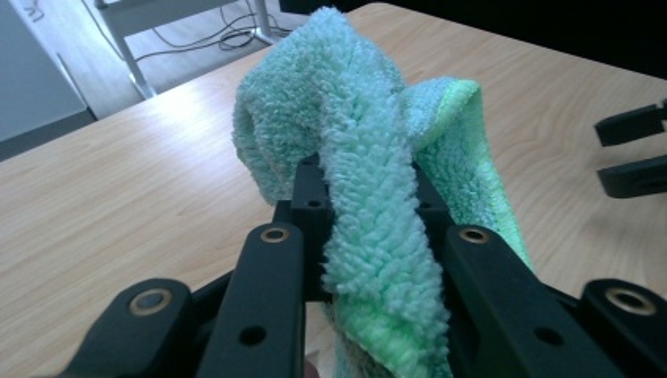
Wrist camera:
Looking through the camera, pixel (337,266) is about 79 mm away.
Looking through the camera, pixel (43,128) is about 1371 mm away.
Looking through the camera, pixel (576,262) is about 232 mm away.
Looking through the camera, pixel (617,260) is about 231 mm away.
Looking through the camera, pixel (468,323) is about 68 mm away.
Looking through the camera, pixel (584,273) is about 226 mm away.
